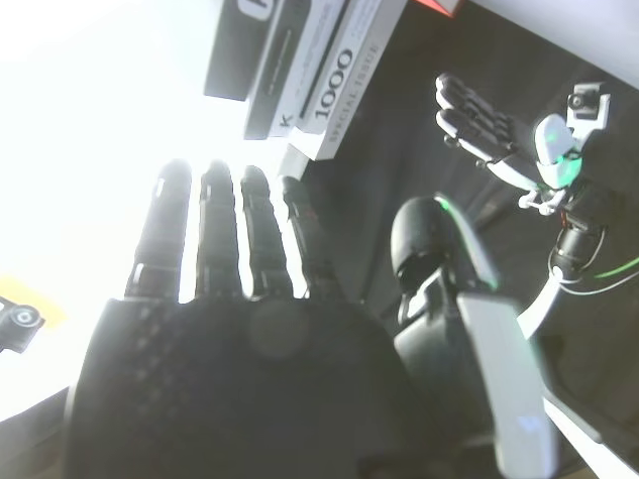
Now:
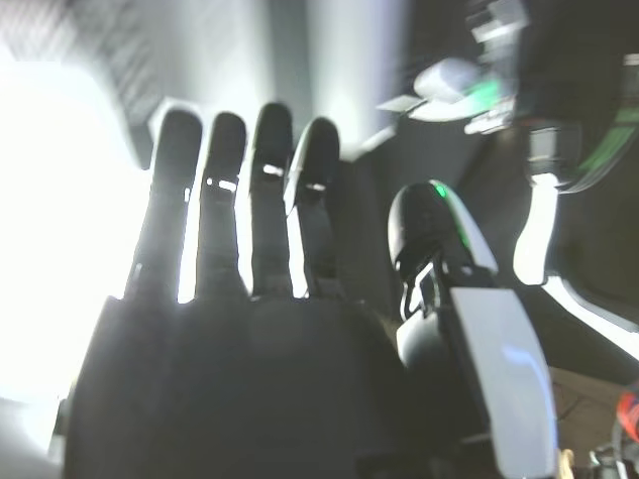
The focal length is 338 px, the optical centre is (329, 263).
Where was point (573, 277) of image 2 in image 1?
[547, 370]
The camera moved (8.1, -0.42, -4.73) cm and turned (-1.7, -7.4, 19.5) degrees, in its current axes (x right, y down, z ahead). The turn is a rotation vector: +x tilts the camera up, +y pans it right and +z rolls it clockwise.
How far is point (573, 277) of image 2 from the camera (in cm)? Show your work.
Same point in image 1: (547, 370)
Lens distortion: small
Corrected for the turn = (547, 370) rotated by (1.7, 7.4, -19.5) degrees = (638, 276)
Disparity in x = 638 - 573 = 65 px
Pixels from centre = 638 - 329 = 309 px
Depth = (focal length · move right - pixels from centre · move ahead) / disparity = (338 · 8.1 - 309 · (-4.73)) / 65 = (2737.8 - (-1461.57)) / 65 = 4199.37 / 65 = 64.6 cm
